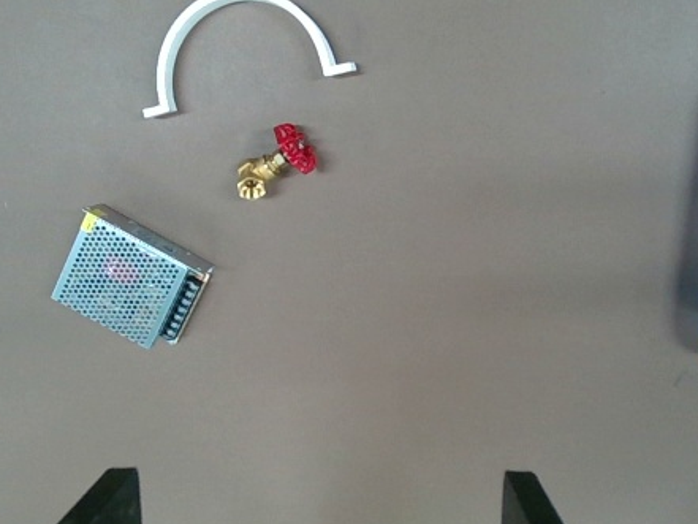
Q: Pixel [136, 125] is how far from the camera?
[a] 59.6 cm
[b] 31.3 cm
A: a
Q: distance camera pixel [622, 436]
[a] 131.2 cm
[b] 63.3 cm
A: b
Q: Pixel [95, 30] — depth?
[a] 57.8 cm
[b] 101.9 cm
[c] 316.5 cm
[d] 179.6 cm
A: a
